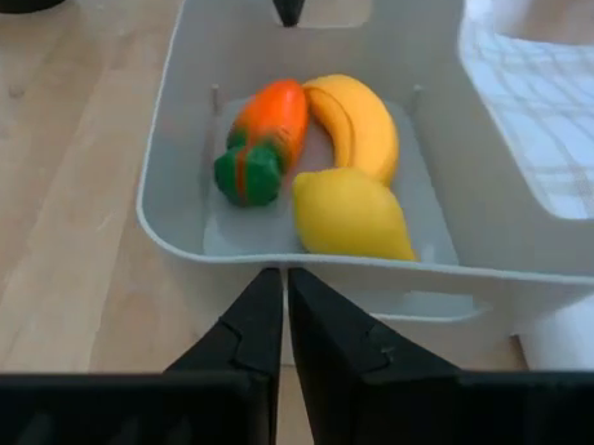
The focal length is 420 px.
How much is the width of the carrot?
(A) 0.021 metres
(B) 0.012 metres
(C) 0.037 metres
C
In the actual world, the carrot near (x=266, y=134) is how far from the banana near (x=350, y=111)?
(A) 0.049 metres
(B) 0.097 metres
A
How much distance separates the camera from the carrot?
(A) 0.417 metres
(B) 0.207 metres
B
